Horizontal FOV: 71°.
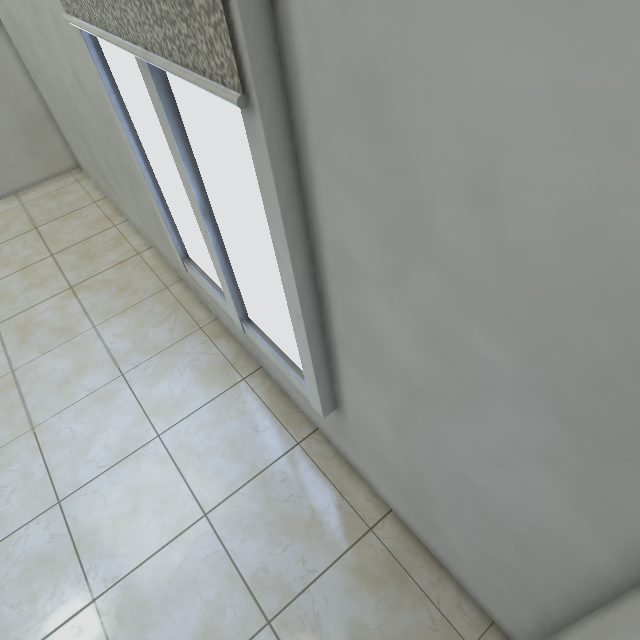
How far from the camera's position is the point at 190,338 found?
1.579 meters

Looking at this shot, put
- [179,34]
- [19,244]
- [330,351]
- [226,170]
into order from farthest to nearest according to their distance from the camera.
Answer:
[19,244]
[330,351]
[226,170]
[179,34]

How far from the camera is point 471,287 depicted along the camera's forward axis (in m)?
0.441

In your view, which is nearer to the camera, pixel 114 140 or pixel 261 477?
pixel 261 477

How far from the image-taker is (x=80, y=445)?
1334 millimetres

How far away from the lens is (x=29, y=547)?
114.6cm

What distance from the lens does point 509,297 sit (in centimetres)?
40.7

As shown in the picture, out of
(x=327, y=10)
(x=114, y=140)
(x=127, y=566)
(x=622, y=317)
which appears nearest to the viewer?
(x=622, y=317)

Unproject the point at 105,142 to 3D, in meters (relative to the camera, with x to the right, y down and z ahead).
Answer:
(-0.764, -0.632, 1.590)

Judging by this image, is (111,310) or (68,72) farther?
(111,310)

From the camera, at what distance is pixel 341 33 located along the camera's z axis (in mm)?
401

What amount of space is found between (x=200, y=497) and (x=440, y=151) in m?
1.095

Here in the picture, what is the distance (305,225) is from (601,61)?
43.9 centimetres

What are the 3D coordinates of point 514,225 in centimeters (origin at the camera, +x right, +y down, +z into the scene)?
(15.7, -7.6, 36.1)

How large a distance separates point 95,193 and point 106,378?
1.318 metres

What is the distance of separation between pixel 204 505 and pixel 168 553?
5.25 inches

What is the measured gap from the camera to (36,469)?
1296 mm

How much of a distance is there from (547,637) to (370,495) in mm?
470

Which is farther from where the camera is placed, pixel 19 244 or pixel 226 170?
pixel 19 244

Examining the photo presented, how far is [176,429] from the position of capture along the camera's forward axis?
133.4 centimetres

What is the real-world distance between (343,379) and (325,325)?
13.8 centimetres

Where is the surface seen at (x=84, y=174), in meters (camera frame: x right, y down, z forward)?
(-1.337, -0.826, 2.534)

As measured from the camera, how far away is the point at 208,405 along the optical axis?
1379 mm
